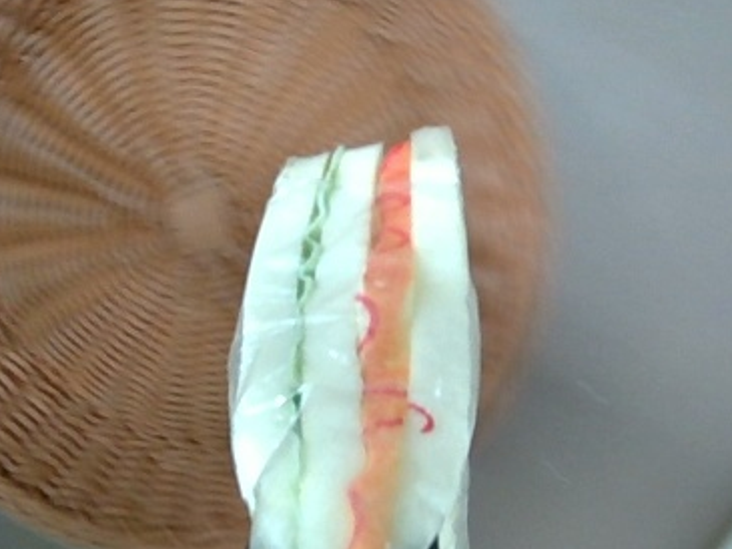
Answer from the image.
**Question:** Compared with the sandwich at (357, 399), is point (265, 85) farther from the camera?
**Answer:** Yep

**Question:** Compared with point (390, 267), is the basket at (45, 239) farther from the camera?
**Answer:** Yep

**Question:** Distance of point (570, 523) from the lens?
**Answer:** Approximately 37.1 centimetres

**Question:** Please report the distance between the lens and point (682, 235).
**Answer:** Approximately 34.5 centimetres

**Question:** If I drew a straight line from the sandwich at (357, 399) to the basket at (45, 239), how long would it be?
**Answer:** Approximately 27.3 centimetres

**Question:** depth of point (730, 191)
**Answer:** Approximately 33.9 centimetres

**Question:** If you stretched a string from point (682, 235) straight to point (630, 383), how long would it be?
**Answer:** Approximately 7.3 centimetres

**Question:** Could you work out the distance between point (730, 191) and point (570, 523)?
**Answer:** Approximately 17.4 centimetres

